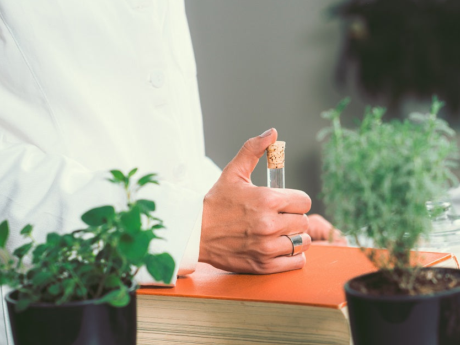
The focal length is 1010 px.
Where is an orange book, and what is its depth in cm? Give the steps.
Position in the image: (261, 314)
Opposite edges: (137, 329), (455, 266)
Size in pixels = √((455 - 137)² + (329 - 266)²) = 324 px
Real size ≈ 28.5 cm
Depth = focal length × real size / size in pixels = 1010 × 28.5 / 324 = 88.8 cm
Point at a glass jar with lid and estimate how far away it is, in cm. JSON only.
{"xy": [458, 238], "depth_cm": 107.9}
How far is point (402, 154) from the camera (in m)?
0.726
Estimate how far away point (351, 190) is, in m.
0.732
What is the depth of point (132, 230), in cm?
74.3
